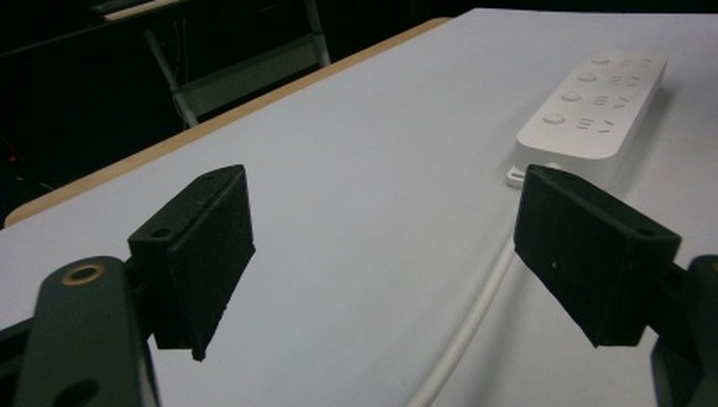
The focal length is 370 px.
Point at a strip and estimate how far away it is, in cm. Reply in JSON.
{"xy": [596, 105], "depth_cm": 29.8}
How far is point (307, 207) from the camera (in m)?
0.322
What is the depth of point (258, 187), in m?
0.365
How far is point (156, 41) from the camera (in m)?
1.511
